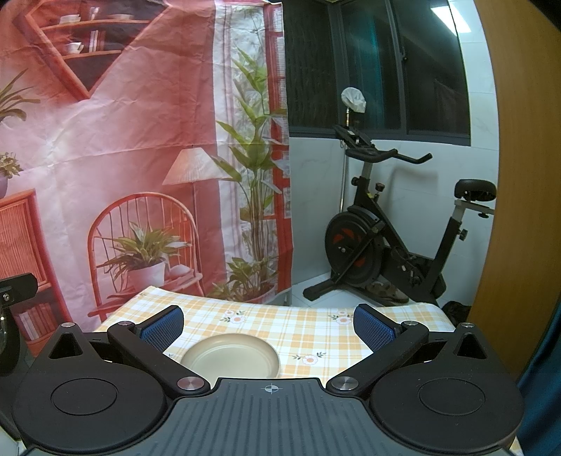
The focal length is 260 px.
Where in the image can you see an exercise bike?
(393,242)

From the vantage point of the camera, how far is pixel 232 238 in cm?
106.1

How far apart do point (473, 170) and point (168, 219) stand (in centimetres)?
143.4

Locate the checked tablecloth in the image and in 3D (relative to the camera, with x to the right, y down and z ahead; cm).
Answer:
(281, 326), at (3.0, 19.6, 61.2)

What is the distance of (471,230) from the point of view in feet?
3.55

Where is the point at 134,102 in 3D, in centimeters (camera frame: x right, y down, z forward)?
(-42.2, -45.0, 65.8)

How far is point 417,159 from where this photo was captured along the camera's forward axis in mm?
1251

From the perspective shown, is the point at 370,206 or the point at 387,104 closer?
the point at 370,206

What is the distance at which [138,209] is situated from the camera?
76.7 centimetres

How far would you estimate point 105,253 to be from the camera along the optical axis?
2.359 feet

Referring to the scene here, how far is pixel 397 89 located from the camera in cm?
138.3

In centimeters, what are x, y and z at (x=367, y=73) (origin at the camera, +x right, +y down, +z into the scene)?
(75.5, -130.4, 156.9)

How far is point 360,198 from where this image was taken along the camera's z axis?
4.620ft

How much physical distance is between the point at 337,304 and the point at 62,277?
1.42 metres

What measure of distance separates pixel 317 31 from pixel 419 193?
56.58 inches

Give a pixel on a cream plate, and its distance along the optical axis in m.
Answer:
(231,358), 0.503 m

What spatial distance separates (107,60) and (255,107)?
0.62 m

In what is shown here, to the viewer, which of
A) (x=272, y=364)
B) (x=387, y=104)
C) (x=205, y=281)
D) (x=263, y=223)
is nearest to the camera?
(x=272, y=364)

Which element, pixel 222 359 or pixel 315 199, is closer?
pixel 222 359

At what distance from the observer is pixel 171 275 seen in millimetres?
905
